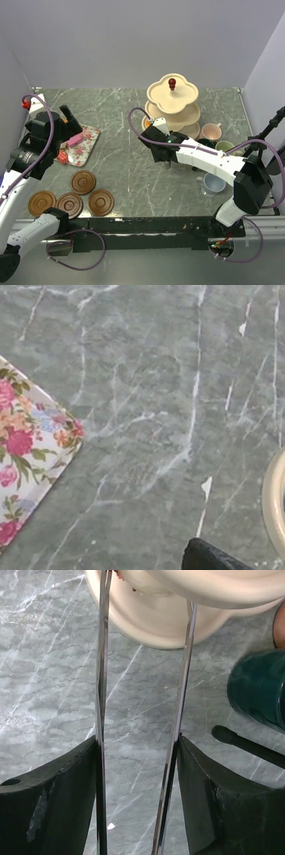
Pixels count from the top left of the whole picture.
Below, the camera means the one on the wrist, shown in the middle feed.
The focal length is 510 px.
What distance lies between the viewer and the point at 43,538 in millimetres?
429

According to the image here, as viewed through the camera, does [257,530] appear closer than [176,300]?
Yes

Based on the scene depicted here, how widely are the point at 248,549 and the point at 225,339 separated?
231mm

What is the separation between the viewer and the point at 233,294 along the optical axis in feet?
2.043

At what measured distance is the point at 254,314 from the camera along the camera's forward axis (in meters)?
0.627

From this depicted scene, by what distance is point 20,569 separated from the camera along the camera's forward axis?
41.1cm

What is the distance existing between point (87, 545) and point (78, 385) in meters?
0.154

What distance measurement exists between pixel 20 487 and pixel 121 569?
11.8 cm

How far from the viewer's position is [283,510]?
1.763ft

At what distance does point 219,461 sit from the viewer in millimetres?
539

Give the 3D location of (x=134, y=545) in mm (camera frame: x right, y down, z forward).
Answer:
(-7, 109, 466)

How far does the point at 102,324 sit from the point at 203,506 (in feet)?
0.684

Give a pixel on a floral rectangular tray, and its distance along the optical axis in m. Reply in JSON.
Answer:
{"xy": [17, 438], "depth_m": 0.445}

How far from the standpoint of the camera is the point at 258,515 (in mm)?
539

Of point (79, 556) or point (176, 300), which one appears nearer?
point (79, 556)

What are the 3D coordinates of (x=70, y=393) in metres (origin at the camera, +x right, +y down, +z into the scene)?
(-0.068, -0.032, 0.488)

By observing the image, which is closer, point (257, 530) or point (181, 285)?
point (257, 530)

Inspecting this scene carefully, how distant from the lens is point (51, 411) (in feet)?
1.521
